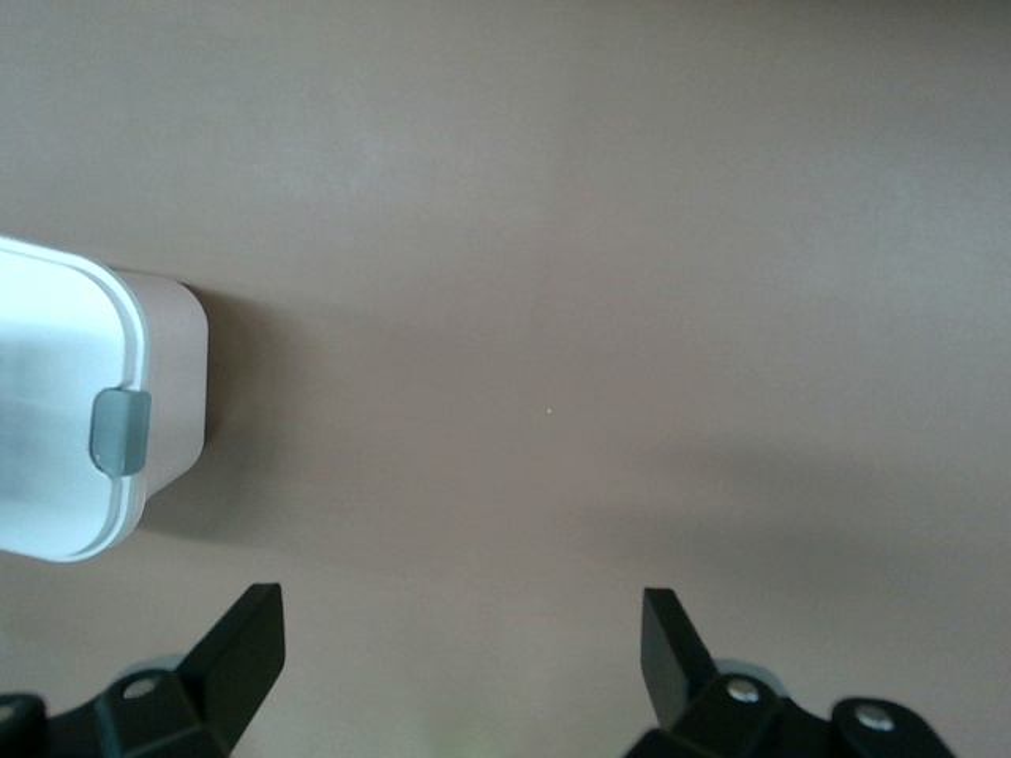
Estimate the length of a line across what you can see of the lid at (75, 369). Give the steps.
Real size ≈ 23.3 cm
Endpoints: (75, 256), (75, 559)
Size in the image = 559 − 256 = 303 px
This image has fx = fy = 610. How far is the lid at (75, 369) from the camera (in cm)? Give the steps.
Distance = focal length × real size / size in the image = 610 × 23.3 / 303 = 46.9 cm
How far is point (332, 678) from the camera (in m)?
0.649
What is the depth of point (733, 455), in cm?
57.2
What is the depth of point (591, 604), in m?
0.610
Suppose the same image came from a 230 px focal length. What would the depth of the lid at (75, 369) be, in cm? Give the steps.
Distance = focal length × real size / size in the image = 230 × 23.3 / 303 = 17.7 cm
